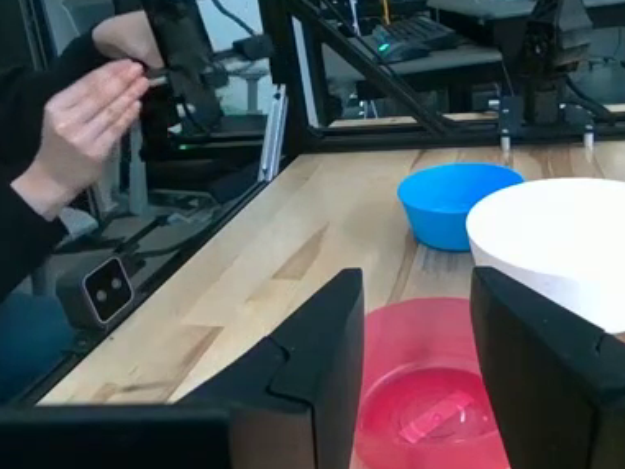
How much should the hand move up or down, in its own frame, to line up with the red bowl @ (430, 402)? Reply in plain English. Offset is 0.169 meters down.
Would you say the red bowl @ (430, 402) is left or right of the gripper? Reply in plain English. Looks like right.
how far do I still have to push forward to be even with the red bowl @ (430, 402)
Reply in plain English. About 0.159 meters, forward only.
